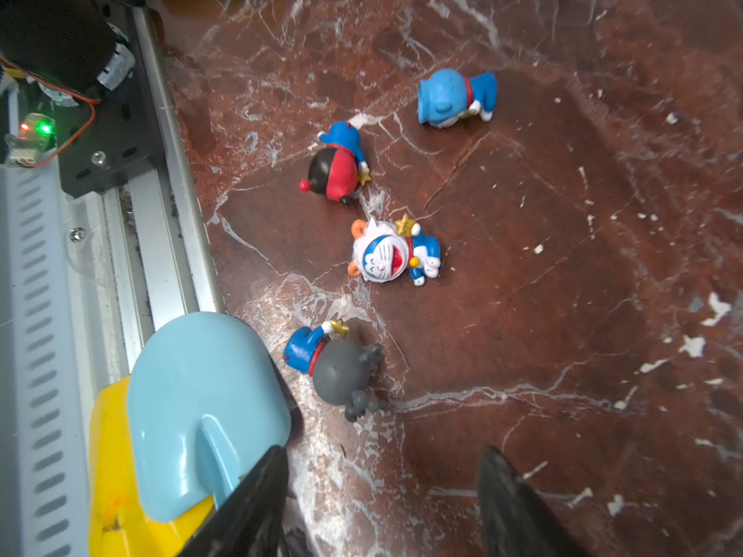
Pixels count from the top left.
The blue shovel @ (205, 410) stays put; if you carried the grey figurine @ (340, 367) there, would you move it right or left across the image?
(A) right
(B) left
B
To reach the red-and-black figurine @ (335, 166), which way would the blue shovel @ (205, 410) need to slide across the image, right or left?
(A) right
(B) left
A
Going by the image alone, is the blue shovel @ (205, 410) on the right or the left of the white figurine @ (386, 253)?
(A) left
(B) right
A
